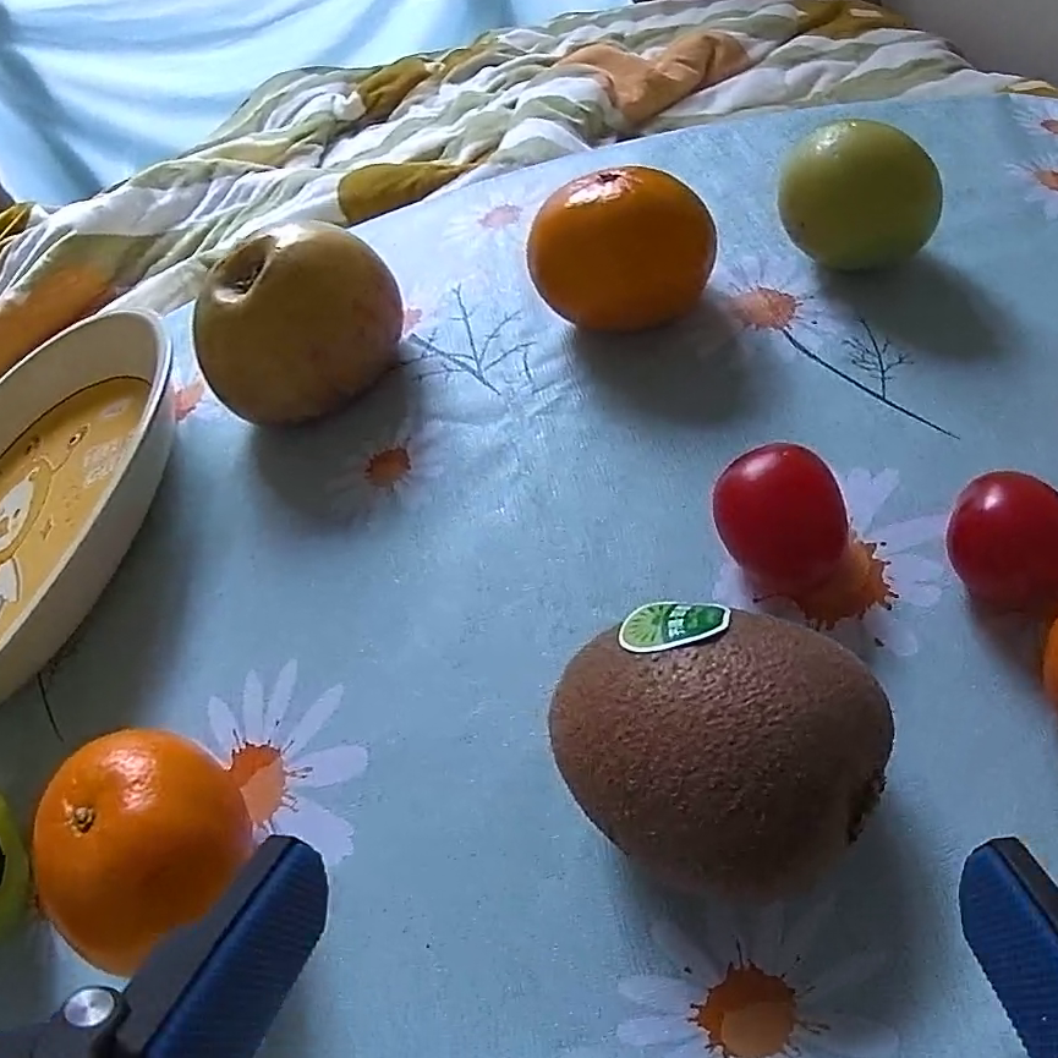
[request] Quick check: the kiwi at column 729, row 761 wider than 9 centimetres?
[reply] No
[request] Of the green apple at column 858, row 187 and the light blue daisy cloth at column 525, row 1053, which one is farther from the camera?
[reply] The green apple
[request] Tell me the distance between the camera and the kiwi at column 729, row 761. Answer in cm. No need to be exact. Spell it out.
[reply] Twelve centimetres
